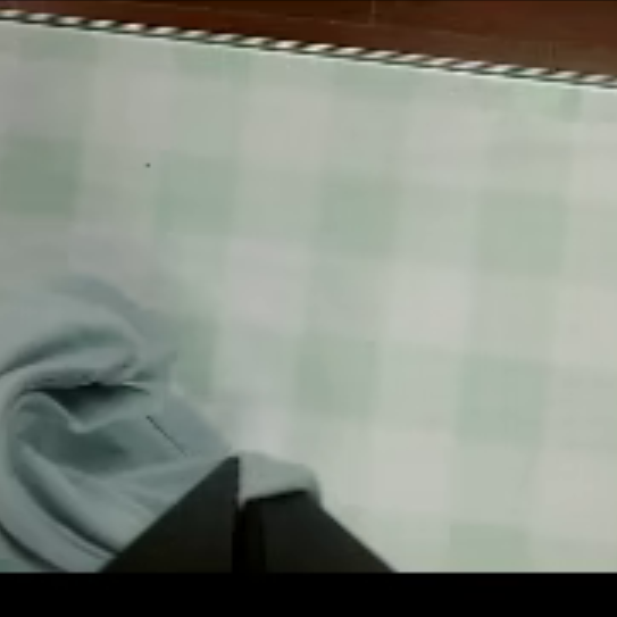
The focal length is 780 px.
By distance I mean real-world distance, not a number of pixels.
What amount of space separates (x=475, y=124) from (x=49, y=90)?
213 millimetres

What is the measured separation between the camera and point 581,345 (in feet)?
1.265

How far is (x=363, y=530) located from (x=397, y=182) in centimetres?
16.9

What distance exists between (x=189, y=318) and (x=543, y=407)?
0.175 meters

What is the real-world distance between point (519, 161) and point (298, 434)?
6.70 inches

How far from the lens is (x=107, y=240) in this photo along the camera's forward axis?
15.09 inches

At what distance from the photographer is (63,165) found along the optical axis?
1.263 feet

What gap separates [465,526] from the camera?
0.374 meters

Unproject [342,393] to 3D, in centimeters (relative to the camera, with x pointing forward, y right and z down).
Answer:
(38.0, 1.6, 4.1)

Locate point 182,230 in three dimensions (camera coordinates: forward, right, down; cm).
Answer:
(38.5, -6.3, -3.9)

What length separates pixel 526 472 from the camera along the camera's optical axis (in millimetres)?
378

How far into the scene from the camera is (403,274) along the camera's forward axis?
1.265 feet

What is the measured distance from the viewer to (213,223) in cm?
38.6

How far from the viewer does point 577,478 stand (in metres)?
0.379

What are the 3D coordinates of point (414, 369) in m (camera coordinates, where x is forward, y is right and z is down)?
(0.382, 0.051, 0.030)

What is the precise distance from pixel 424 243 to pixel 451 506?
0.126 m

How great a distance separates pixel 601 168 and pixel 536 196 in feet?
0.109

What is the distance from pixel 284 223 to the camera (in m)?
0.388
